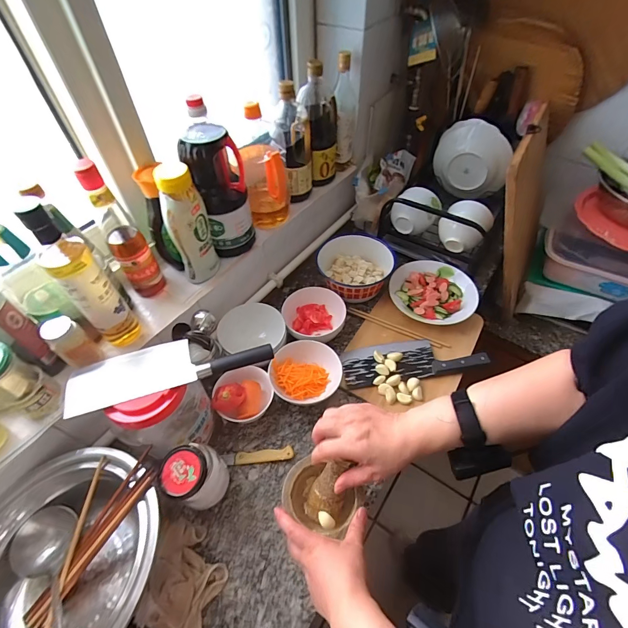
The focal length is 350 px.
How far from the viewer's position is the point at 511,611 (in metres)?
0.28

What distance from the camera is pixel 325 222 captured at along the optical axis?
0.93 meters

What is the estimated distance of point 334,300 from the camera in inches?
30.15

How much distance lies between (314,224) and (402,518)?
3.226ft

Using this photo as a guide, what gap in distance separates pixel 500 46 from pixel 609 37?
22.6 centimetres

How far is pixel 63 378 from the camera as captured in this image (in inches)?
21.32

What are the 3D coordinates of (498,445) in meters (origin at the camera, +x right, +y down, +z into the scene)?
(0.224, 0.159, 0.418)

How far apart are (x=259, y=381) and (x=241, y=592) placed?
321mm

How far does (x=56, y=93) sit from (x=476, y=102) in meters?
0.82

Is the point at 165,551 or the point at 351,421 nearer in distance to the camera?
the point at 351,421

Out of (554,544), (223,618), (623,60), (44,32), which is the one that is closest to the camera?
(554,544)

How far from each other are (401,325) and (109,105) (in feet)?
2.10

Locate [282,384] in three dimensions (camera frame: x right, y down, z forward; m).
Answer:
(-0.059, 0.134, 0.652)

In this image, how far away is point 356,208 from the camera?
930mm

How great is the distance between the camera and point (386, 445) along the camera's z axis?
16.59 inches

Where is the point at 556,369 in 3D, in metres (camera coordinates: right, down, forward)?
(0.271, 0.062, 0.386)

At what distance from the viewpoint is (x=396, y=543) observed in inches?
44.35

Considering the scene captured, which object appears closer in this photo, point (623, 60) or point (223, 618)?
point (223, 618)

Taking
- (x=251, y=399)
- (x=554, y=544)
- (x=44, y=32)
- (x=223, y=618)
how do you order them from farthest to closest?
1. (x=251, y=399)
2. (x=223, y=618)
3. (x=44, y=32)
4. (x=554, y=544)

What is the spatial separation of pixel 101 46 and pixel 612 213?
3.238 feet

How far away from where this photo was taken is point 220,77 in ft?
2.48

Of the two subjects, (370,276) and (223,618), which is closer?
(223,618)

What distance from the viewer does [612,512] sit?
0.23m
